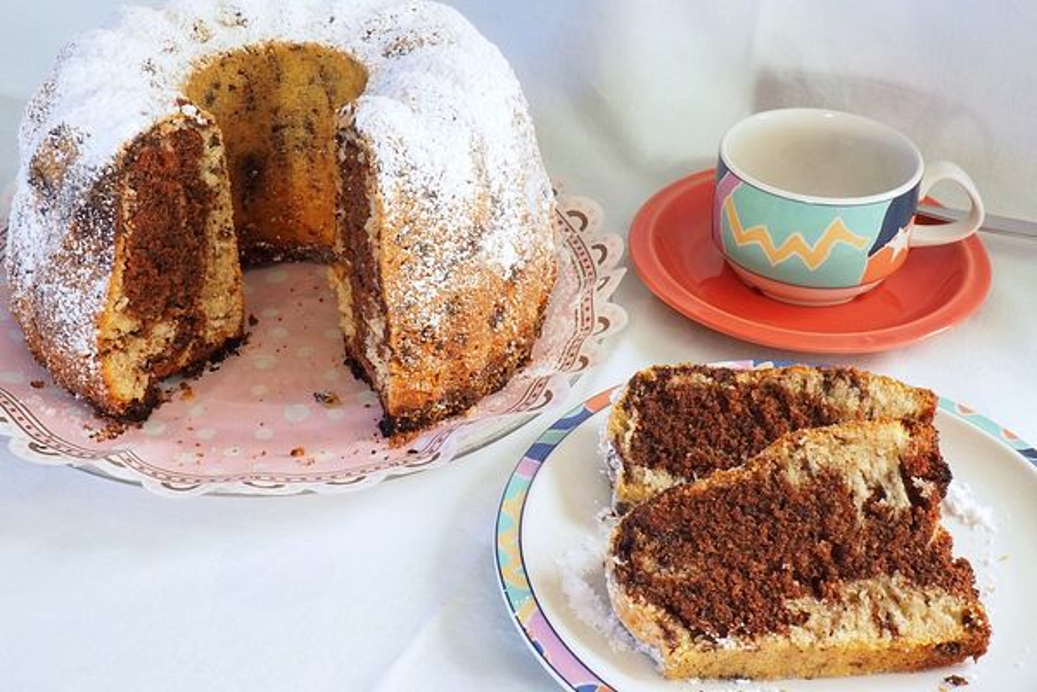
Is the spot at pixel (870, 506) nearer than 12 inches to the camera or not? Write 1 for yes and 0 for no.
0
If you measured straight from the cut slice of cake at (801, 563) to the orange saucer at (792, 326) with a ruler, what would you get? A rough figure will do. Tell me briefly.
About 6 inches.
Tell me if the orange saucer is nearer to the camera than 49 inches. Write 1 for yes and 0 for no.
1
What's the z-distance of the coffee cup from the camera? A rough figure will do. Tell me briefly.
The coffee cup sits about 30 inches away.
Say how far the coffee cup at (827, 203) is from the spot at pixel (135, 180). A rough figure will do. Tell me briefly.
10 inches
